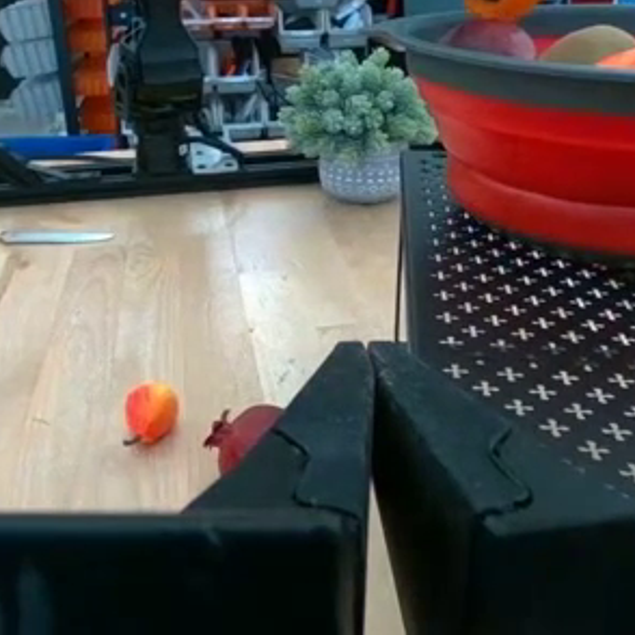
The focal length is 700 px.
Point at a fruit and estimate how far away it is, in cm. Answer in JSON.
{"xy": [150, 404], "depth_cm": 38.7}
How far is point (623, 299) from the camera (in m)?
0.247
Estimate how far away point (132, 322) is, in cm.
51.2
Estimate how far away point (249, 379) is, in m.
0.444
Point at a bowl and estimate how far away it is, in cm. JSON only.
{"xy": [620, 163], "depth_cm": 23.0}
